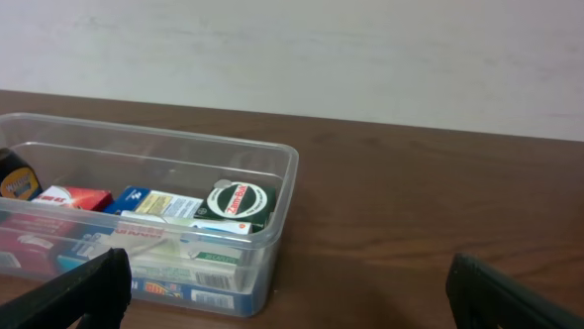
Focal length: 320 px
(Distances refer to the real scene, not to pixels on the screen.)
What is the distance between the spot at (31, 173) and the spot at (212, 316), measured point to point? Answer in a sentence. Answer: The real-world distance between the spot at (31, 173) and the spot at (212, 316) is approximately 23 centimetres.
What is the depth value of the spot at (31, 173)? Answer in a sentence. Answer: The camera sees the spot at (31, 173) at a depth of 31 centimetres.
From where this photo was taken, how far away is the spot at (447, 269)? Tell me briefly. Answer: The spot at (447, 269) is at a depth of 32 centimetres.
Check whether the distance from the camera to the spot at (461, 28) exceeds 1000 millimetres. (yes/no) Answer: no
